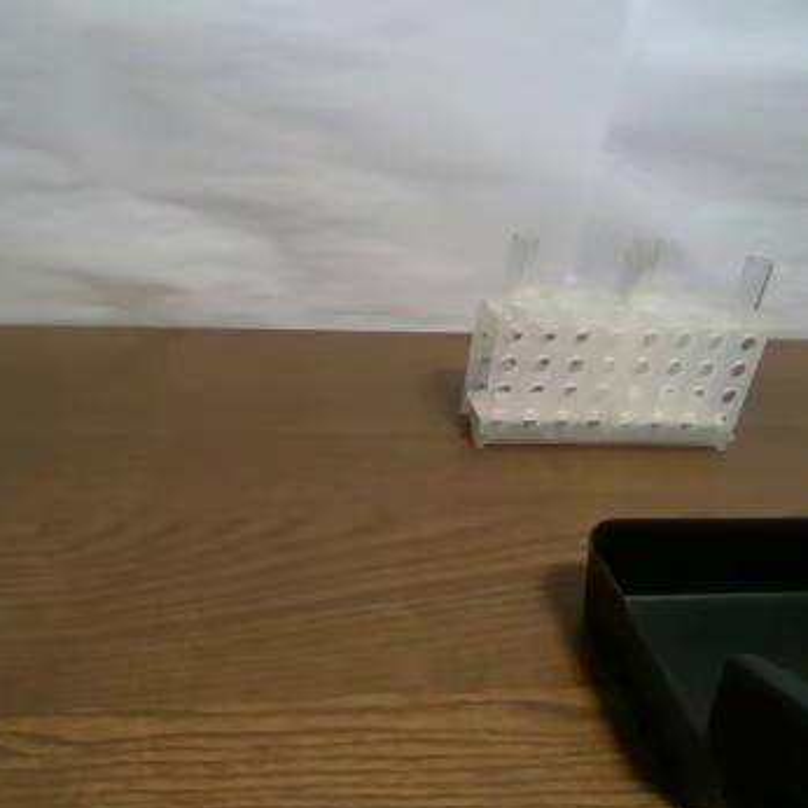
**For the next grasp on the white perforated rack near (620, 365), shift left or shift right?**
Going by the photo, right.

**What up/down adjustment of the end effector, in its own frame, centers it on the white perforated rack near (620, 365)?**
It's 10.4cm down.

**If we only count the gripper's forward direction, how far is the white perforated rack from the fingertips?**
Still 37.5cm.

